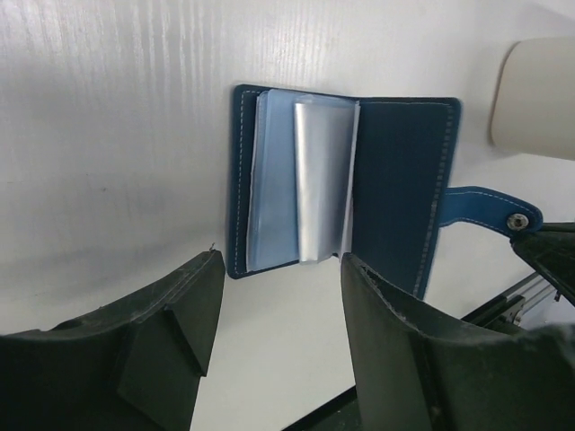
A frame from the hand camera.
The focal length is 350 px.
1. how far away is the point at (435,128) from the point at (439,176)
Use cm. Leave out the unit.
2.2
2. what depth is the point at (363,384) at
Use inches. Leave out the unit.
4.0
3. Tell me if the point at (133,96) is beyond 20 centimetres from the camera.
No.
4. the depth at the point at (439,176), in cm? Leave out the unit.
16.2
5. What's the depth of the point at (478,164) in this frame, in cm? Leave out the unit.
34.0
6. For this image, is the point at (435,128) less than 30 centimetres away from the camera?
Yes.
